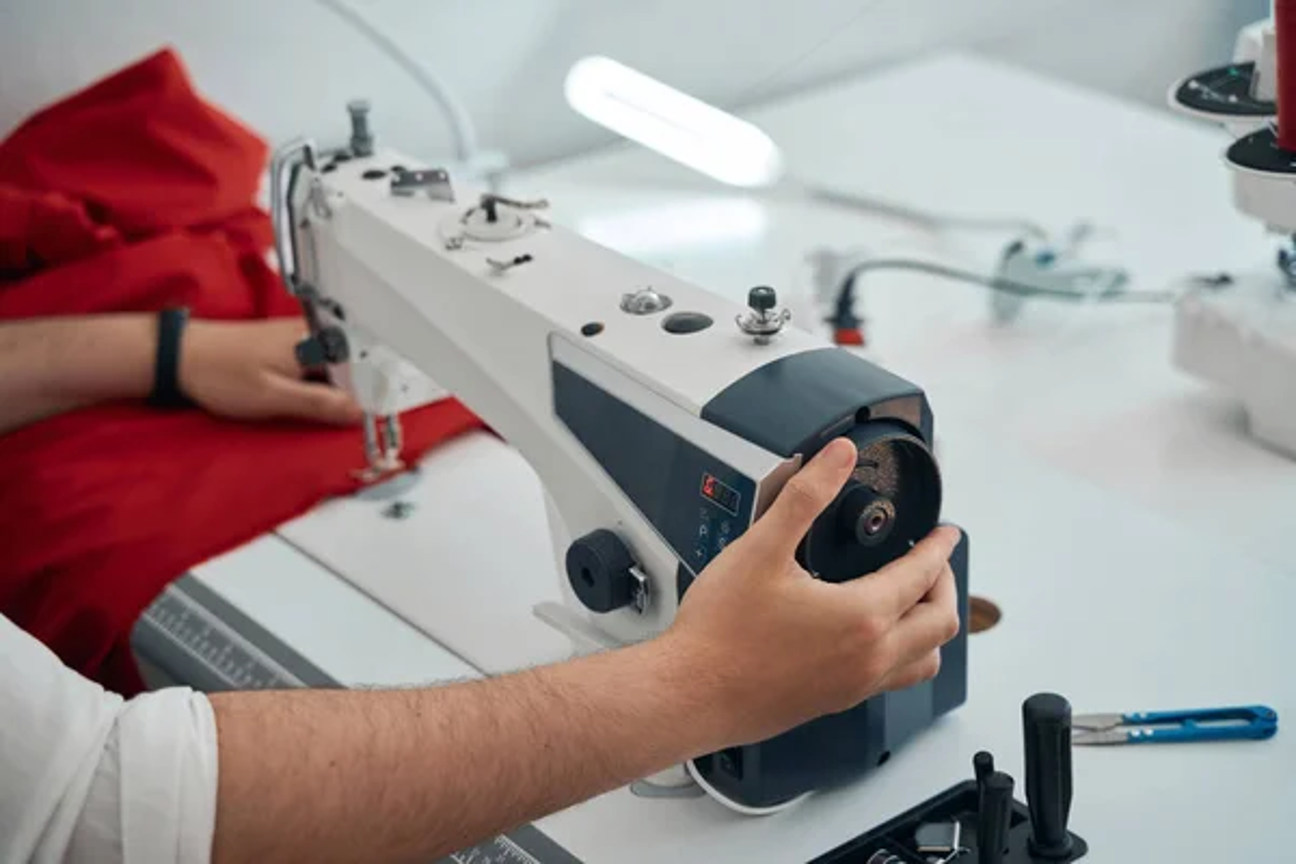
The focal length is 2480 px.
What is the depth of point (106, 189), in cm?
174.7
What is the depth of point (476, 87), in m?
2.092
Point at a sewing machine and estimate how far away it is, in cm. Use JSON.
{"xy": [616, 415], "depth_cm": 125.6}
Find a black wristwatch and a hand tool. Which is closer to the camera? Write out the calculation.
Black wristwatch: pixel (169, 359), depth ≈ 162.7 cm
Hand tool: pixel (1178, 726), depth ≈ 130.7 cm
Depths: 130.7 < 162.7
Closer: hand tool
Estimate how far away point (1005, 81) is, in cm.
219.3
